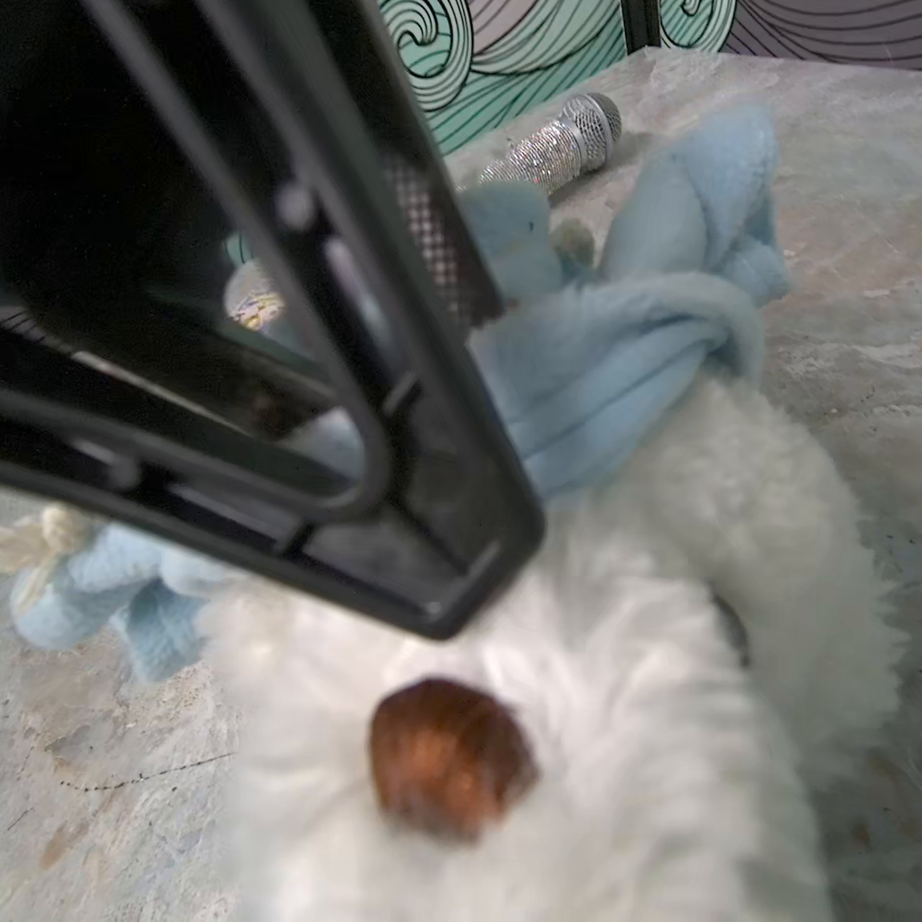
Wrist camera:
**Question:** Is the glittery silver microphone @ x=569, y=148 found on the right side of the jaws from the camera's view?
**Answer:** Yes

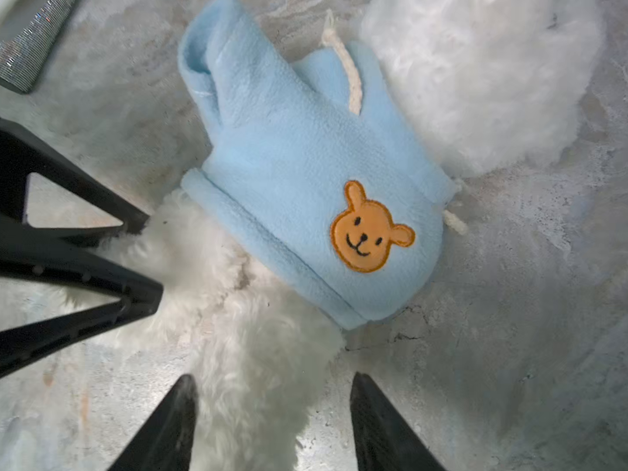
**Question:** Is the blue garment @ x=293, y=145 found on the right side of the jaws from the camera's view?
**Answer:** Yes

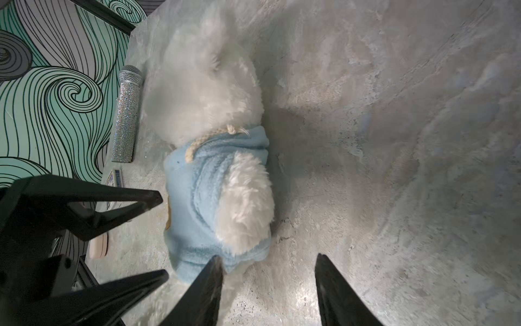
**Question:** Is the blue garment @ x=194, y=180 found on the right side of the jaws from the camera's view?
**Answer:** No

